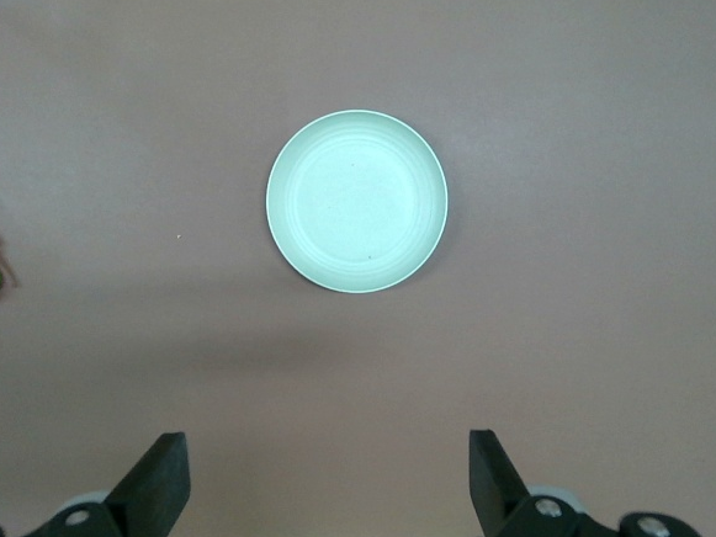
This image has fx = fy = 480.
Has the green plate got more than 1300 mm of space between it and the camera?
no
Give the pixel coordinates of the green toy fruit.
not in frame
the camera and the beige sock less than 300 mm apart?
no beige sock in view
